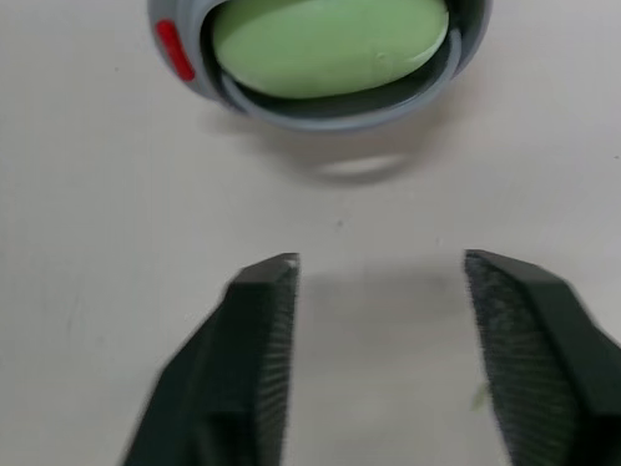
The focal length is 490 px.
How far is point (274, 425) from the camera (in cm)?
7.3
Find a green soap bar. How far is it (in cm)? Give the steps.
Pixel: (347, 35)
Endpoints: (218, 59), (446, 17)
Apparent size = √((446 − 218)² + (59 − 17)²) = 232 px
Actual size ≈ 4.6 cm
Depth = focal length × actual size / apparent size = 490 × 4.6 / 232 = 9.7 cm
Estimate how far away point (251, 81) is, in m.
0.10
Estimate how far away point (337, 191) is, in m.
0.12
